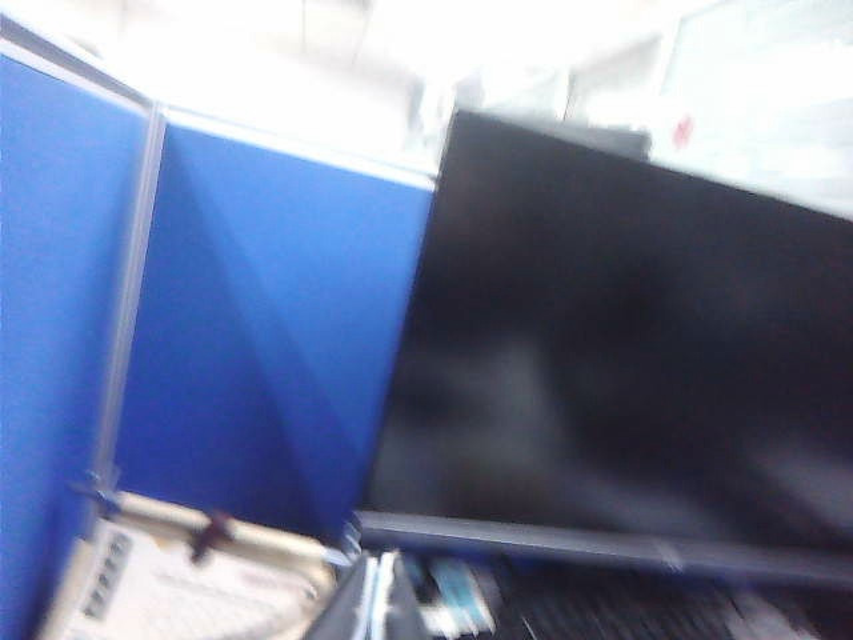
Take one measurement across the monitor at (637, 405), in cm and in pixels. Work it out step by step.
Actual size ≈ 35.4 cm
Edges: (603, 559), (690, 174)
Size in the image = √((690 - 603)² + (559 - 174)²) = 395 px
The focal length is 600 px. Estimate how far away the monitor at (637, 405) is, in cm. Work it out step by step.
Distance = focal length · actual size / size in the image = 600 · 35.4 / 395 = 53.8 cm
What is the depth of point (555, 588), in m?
0.703
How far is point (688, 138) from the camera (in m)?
2.264
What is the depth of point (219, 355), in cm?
60.6
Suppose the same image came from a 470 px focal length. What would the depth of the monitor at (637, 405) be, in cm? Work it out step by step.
Distance = focal length · actual size / size in the image = 470 · 35.4 / 395 = 42.1 cm
